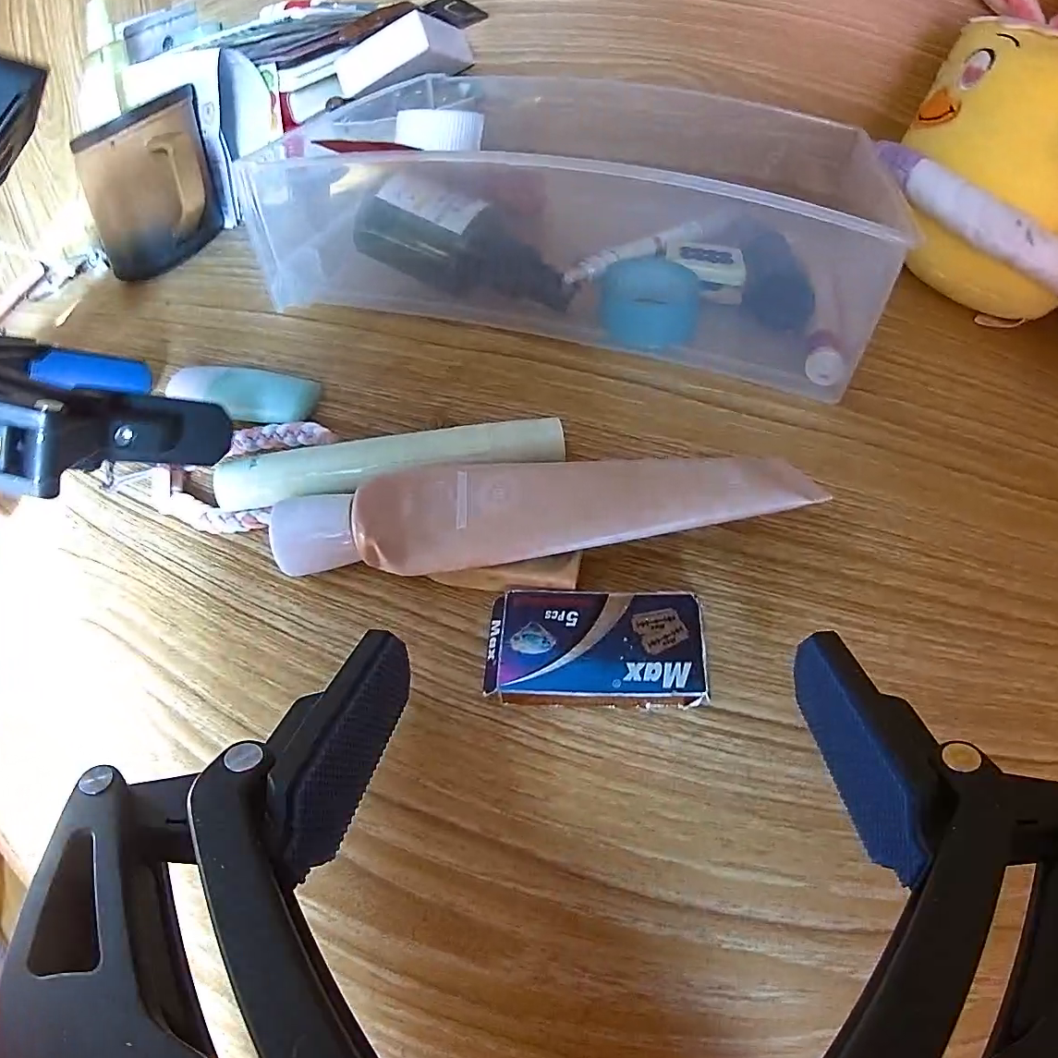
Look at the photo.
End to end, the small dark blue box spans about 52 millimeters.
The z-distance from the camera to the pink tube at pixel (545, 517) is 139 millimeters.
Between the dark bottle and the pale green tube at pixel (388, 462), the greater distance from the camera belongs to the dark bottle.
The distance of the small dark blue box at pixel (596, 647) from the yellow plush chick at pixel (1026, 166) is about 257 millimeters.
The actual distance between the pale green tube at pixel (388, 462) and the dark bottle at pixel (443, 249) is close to 92 millimeters.
